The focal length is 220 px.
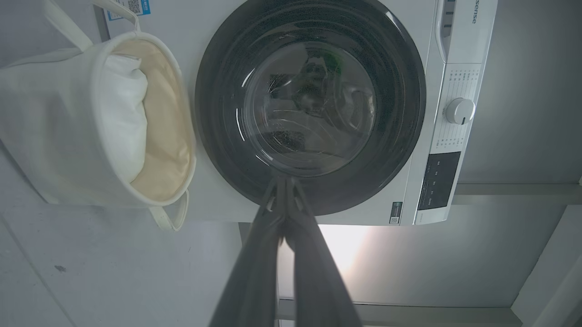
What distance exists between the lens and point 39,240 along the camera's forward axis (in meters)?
0.403

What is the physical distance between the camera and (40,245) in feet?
1.327

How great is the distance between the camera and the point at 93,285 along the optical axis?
518mm

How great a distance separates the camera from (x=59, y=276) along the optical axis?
0.439m

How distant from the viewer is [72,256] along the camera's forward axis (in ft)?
1.532

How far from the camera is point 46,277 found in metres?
0.414
